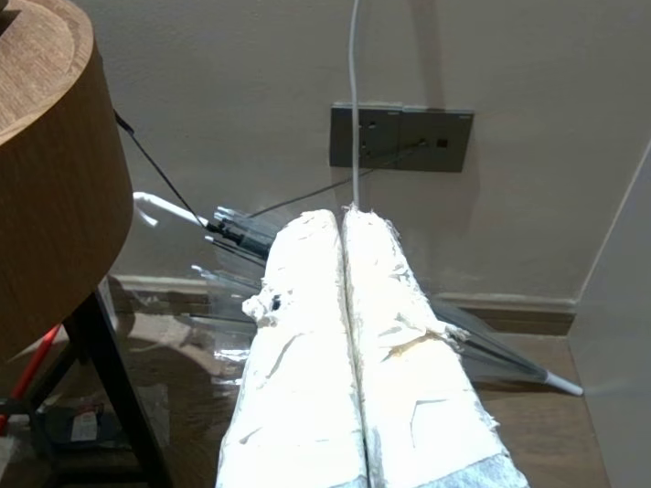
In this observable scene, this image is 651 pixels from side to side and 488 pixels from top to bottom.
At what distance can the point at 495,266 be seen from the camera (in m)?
0.900

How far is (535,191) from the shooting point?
803mm

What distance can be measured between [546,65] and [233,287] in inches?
19.58

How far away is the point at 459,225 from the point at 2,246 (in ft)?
2.059

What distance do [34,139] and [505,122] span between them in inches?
21.80

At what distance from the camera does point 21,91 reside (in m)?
0.401

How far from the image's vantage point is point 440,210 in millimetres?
833

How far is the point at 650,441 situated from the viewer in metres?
0.684

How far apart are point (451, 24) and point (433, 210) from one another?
262mm

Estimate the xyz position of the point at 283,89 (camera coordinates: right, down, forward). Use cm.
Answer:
(-5.2, -18.6, 71.7)

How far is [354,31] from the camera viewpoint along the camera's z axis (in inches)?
26.16

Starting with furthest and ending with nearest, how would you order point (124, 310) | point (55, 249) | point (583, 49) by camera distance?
point (124, 310) → point (583, 49) → point (55, 249)

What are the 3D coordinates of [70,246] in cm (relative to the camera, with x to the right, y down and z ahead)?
(-18.6, 0.2, 41.9)

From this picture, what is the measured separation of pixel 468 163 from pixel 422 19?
201 millimetres

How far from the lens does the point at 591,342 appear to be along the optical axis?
34.16 inches

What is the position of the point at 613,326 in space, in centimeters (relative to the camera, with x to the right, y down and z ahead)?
(38.2, 11.1, 80.1)

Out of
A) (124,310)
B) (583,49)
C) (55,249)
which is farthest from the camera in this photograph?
(124,310)

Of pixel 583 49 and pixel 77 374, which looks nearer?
pixel 583 49

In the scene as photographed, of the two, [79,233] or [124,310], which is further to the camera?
[124,310]

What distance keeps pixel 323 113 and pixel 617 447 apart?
564 millimetres

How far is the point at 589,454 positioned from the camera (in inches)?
31.48

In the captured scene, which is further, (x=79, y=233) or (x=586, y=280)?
(x=586, y=280)

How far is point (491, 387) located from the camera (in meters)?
0.877
